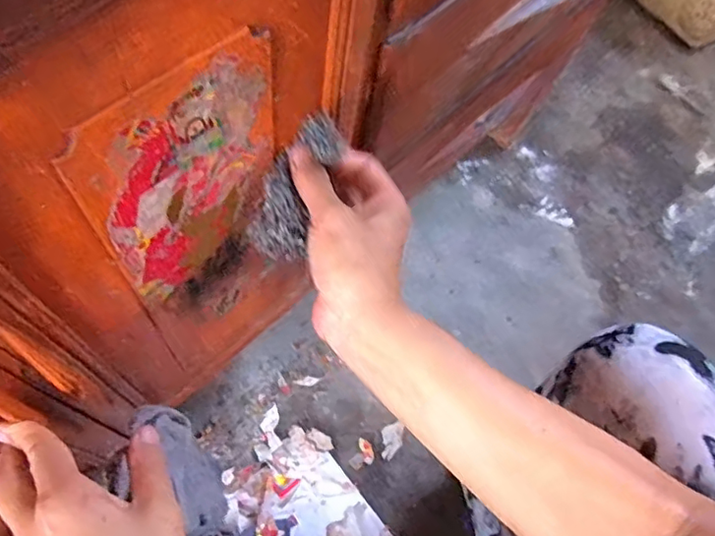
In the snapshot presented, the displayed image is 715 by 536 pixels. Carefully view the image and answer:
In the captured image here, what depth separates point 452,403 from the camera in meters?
0.35

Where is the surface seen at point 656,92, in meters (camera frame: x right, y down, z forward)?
(0.557, -0.325, 1.117)

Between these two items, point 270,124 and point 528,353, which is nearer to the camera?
point 270,124

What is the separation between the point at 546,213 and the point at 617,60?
1.221 ft

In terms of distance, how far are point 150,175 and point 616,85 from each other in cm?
105.0

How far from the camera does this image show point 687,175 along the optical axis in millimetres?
1058

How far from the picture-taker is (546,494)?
13.39 inches

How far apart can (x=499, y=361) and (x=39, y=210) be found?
76.0cm

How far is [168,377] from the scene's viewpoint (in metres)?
0.54

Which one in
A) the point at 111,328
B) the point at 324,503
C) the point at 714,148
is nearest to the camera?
the point at 111,328

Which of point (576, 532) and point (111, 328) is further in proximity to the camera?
point (111, 328)

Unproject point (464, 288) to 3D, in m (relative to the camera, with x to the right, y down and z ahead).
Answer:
(0.171, 0.034, 0.927)

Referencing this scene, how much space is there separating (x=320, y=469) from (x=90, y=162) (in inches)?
24.29

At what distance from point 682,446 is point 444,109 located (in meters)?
0.41

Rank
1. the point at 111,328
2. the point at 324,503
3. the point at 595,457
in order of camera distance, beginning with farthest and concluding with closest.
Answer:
the point at 324,503 > the point at 111,328 > the point at 595,457

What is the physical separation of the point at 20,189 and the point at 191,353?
1.017 feet

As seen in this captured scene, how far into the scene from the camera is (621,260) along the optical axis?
0.97 metres

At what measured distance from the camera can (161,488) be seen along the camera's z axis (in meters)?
0.31

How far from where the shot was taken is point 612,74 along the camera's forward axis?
1.12 metres

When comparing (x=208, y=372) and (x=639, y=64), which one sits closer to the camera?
(x=208, y=372)

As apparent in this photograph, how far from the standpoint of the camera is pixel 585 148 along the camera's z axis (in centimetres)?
107.8

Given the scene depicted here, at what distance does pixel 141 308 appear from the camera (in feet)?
1.30

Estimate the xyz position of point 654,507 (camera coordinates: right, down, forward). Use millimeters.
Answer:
(164, 133, 319)
